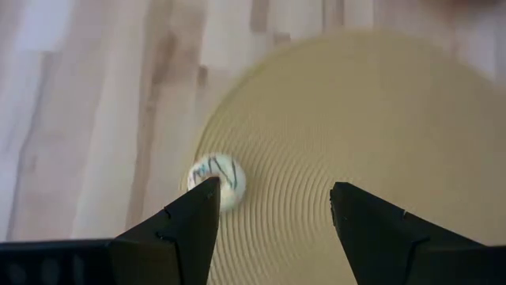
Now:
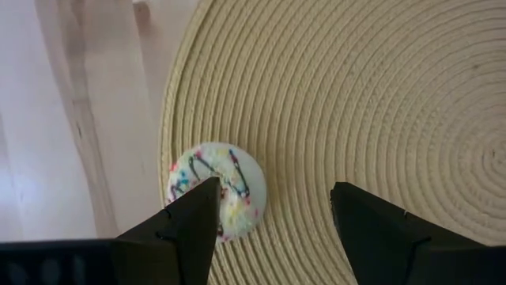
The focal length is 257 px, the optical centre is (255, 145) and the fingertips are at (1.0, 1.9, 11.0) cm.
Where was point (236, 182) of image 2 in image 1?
[230, 177]
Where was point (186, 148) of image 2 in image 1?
[205, 153]
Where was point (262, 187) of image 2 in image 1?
[243, 185]
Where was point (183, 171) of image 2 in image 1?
[203, 164]
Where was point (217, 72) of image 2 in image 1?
[235, 117]
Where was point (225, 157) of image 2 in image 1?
[228, 163]
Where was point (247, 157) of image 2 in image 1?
[240, 167]
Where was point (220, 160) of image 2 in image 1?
[225, 164]
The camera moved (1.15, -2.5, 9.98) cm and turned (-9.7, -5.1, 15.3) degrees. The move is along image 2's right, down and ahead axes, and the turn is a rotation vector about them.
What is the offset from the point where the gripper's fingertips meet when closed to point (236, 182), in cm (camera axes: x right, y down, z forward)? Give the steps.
In image 1: (230, 177)
Lens distortion: small
Corrected for the turn = (230, 177) rotated by (9.7, 5.1, -15.3) degrees = (256, 136)
Disparity in y = 136 - 182 = -46 px
Pixels from centre = 136 - 145 = -9 px
Depth = (focal length * move down - pixels from centre * move ahead) / disparity = (257 * (-2.5) - (-9) * 9.98) / (-46) = (-642.5 - (-89.82)) / (-46) = -552.68 / (-46) = 12.0 cm
Right of the camera = (x - centre x) * depth / focal length = (236 - 255) * 12.0 / 257 = -0.9 cm
Down from the camera = (y - centre y) * depth / focal length = (182 - 145) * 12.0 / 257 = 1.7 cm
Offset = (right, down, depth) - fingertips = (-0.9, 1.7, 12.0) - (1.0, 1.9, 11.0) = (-1.9, -0.2, 1.0) cm
Between the fingers? maybe
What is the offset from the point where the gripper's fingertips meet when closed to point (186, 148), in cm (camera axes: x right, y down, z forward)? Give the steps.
In image 1: (205, 153)
Lens distortion: small
Corrected for the turn = (205, 153) rotated by (9.7, 5.1, -15.3) degrees = (226, 120)
Disparity in x = 226 - 186 = 40 px
Pixels from centre = 226 - 255 = -29 px
Depth = (focal length * move right - pixels from centre * move ahead) / disparity = (257 * 1.15 - (-29) * 9.98) / 40 = (295.55 - (-289.42)) / 40 = 584.97 / 40 = 14.6 cm
Right of the camera = (x - centre x) * depth / focal length = (186 - 255) * 14.6 / 257 = -3.9 cm
Down from the camera = (y - centre y) * depth / focal length = (148 - 145) * 14.6 / 257 = 0.2 cm
Offset = (right, down, depth) - fingertips = (-3.9, 0.2, 14.6) - (1.0, 1.9, 11.0) = (-4.9, -1.7, 3.6) cm
Between the fingers? no
